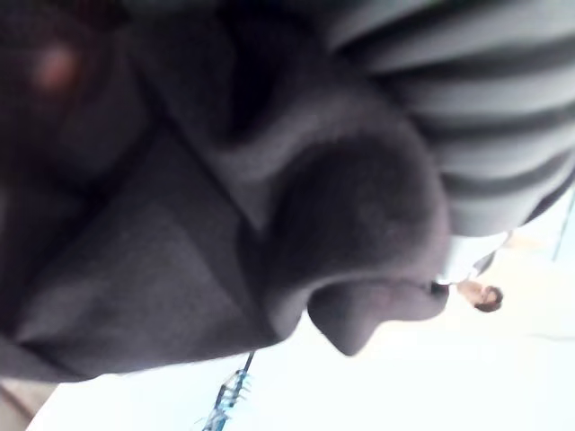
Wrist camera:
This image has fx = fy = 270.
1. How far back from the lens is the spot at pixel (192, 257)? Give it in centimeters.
Roughly 7.4 cm.
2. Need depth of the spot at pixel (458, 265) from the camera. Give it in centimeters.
Roughly 8.2 cm.
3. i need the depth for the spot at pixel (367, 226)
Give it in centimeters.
Roughly 6.6 cm.
